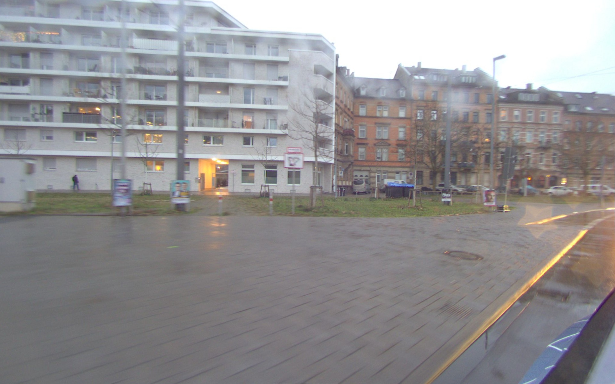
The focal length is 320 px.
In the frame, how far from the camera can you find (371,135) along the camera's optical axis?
54288 mm

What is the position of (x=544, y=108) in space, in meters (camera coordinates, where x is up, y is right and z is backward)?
(13.95, 43.64, -57.58)

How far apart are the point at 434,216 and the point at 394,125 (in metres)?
44.0

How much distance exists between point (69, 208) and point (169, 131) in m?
25.5

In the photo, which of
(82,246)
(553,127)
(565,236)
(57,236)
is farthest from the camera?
(553,127)

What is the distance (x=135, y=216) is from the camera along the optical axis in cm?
1077

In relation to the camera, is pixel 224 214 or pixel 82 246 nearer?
pixel 82 246

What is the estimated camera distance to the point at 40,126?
35372 millimetres

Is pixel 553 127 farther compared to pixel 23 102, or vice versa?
pixel 553 127

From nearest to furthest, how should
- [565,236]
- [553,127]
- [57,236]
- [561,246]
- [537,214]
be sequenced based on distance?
1. [57,236]
2. [561,246]
3. [565,236]
4. [537,214]
5. [553,127]

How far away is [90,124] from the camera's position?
35.4m

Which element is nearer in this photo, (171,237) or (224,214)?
(171,237)

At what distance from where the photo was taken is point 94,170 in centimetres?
3650

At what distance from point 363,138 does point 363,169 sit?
16.4 ft

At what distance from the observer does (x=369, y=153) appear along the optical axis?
54307 millimetres

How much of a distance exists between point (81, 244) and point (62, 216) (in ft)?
17.9

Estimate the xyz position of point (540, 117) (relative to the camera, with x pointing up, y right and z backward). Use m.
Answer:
(12.31, 42.90, -57.62)

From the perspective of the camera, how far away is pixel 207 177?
1670 inches

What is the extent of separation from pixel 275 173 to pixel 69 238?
104ft

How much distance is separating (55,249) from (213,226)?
147 inches

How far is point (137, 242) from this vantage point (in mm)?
6715

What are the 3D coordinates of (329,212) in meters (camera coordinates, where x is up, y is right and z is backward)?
(-1.02, 1.13, -13.61)

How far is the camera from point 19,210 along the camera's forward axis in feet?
36.3
